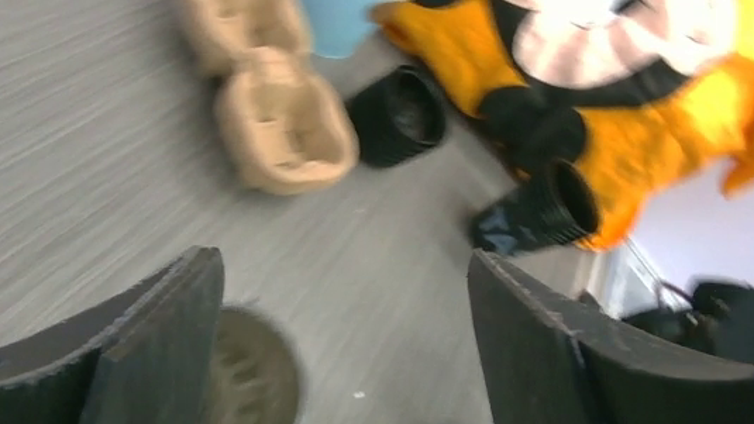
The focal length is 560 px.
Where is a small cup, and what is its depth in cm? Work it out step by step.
Position in the image: (398, 114)
Edge pixels: (379, 81), (414, 156)
Size in the image = sqrt((414 - 379)**2 + (156 - 81)**2) = 83 px
Actual size ~ 8.0 cm
Depth = focal length * actual size / size in the image = 560 * 8.0 / 83 = 54.0 cm
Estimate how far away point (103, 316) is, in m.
0.095
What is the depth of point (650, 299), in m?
0.857
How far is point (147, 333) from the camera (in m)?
0.095
